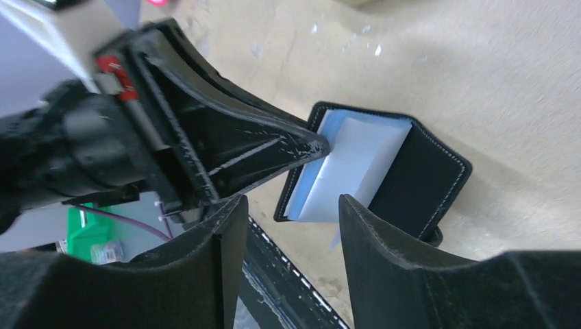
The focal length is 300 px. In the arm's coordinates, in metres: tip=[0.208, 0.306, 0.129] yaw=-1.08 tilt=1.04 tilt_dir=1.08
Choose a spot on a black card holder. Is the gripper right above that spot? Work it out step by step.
Black card holder: pixel (430, 171)
Spot straight below the gripper: (392, 179)
Error right in the image ≈ 0.028 m
Error up in the image ≈ 0.008 m
Image right, in the arm's axes = (cos(yaw), sin(yaw)) = (cos(-1.08), sin(-1.08)) = (0.471, -0.882)
Image up, in the arm's axes = (-sin(yaw), cos(yaw)) = (0.882, 0.471)
Move = error right · image right + error up · image up = 0.028 · (0.471, -0.882) + 0.008 · (0.882, 0.471) = (0.020, -0.021) m
Target = tip + move = (0.208, 0.306) + (0.020, -0.021) = (0.228, 0.285) m
Length of the move = √(0.020² + (-0.021)²) = 0.029 m
Lined up (within 0.02 m)? 0.029 ≥ 0.02, so no
